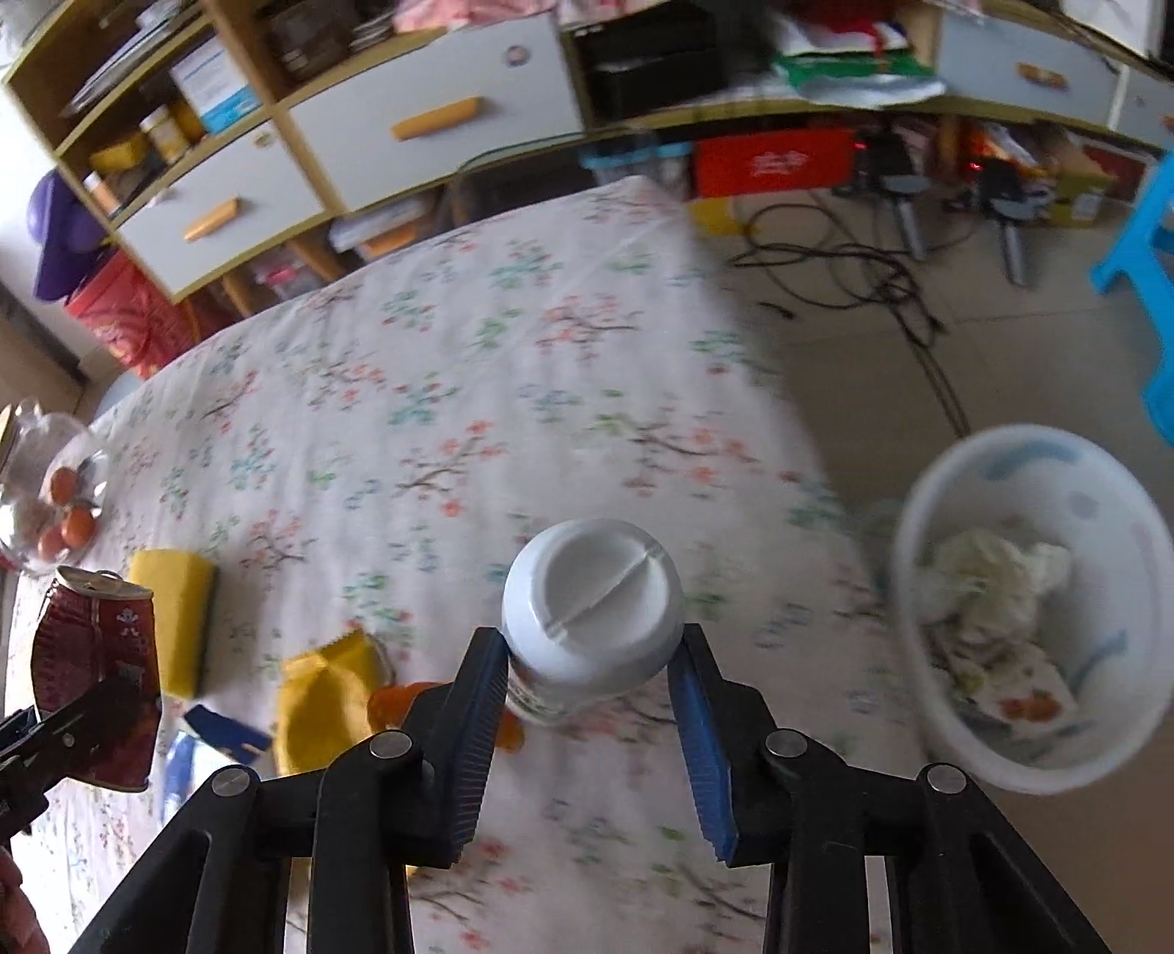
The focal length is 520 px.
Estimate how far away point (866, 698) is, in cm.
15.4
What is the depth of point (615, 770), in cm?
16.3
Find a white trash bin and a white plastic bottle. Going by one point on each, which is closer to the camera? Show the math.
White trash bin: pixel (954, 734), depth ≈ 14.7 cm
White plastic bottle: pixel (593, 599), depth ≈ 9.7 cm
Compare the depths: 9.7 < 14.7
Closer to the camera: white plastic bottle
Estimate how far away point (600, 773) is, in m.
0.164
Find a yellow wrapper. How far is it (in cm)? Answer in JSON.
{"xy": [322, 696], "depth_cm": 19.2}
